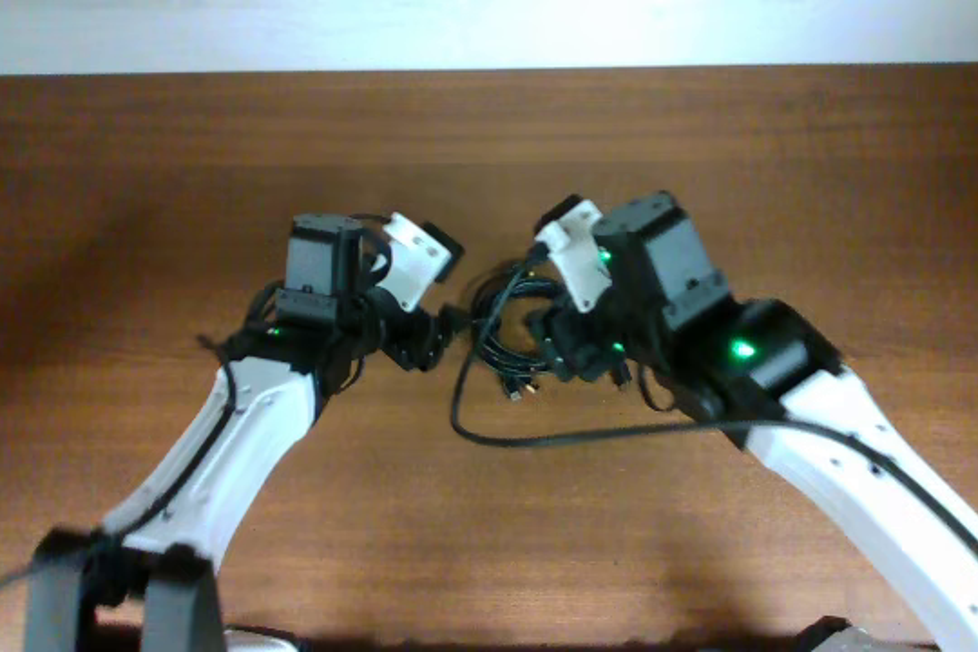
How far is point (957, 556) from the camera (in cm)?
42.0
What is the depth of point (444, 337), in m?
0.761
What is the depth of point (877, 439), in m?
0.455
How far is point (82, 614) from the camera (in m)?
0.465
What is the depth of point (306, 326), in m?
0.655
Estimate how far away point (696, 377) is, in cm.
49.6
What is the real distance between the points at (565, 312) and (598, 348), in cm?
4.3
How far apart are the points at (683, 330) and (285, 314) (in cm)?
31.4
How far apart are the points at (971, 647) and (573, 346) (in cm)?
32.3
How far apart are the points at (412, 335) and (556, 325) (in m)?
0.175
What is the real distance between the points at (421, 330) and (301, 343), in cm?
15.8
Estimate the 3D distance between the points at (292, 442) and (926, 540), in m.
0.399
